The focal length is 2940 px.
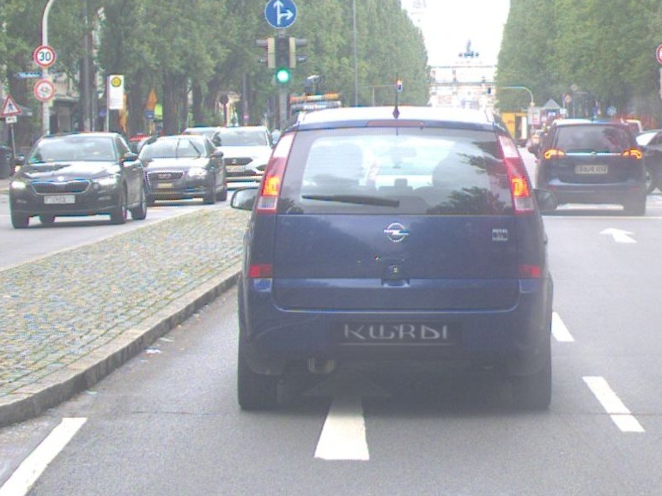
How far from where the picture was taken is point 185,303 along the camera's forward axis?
74.6ft

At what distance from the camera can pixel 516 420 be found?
1533cm

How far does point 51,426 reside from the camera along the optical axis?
1495cm

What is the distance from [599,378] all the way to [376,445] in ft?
13.0

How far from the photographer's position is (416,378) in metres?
15.2

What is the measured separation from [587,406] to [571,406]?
1.11 metres

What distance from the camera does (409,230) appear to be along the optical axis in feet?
48.3

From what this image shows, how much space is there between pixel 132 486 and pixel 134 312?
8820 mm

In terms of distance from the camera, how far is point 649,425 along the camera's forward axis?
15.1m

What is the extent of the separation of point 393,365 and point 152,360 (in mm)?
3951

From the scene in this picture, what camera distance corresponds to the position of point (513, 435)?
14.7m

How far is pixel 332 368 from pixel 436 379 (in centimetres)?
72

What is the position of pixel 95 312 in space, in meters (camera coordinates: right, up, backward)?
(-1.71, -0.47, -21.59)

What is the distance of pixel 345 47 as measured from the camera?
5457 centimetres

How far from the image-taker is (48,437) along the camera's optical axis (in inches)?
570

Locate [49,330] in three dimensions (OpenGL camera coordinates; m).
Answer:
(-1.88, -0.55, -19.77)

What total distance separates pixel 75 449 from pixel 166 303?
28.4 feet

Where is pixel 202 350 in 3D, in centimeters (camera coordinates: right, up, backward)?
(-85, -67, -1950)
